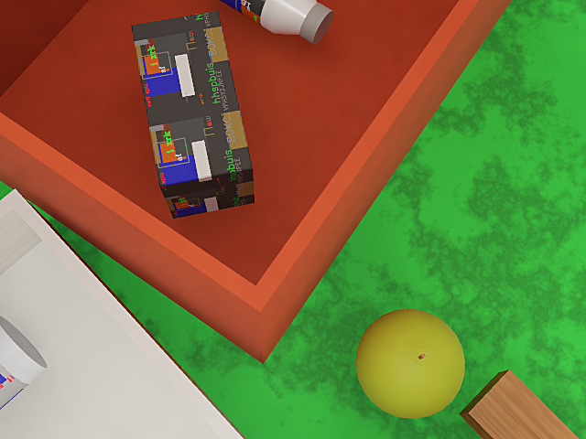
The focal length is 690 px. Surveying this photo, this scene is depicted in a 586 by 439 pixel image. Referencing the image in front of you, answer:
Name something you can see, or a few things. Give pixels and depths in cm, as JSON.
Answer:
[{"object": "box", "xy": [193, 114], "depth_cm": 47.3}]

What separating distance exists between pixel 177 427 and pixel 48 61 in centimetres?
30.8

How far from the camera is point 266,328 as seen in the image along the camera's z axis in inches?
14.22

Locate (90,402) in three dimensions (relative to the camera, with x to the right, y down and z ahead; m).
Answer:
(-0.142, 0.128, 0.484)

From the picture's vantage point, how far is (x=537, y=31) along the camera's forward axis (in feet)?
1.938

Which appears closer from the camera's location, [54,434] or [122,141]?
[54,434]

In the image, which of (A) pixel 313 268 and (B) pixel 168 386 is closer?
(A) pixel 313 268

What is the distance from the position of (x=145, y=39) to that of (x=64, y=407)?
0.264 metres

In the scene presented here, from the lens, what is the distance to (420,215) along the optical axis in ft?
1.763

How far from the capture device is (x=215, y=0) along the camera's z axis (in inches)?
23.04

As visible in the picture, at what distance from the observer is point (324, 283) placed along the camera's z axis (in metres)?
0.519

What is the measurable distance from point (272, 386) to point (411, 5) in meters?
0.337

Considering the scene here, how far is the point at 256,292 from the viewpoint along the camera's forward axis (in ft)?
0.958

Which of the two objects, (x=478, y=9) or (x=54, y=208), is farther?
(x=54, y=208)

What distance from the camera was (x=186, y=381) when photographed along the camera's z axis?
0.421 meters

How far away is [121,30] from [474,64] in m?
0.295

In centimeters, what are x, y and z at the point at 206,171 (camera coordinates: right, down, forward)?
(-5.8, -3.2, 46.1)

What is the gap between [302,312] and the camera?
51.2 cm
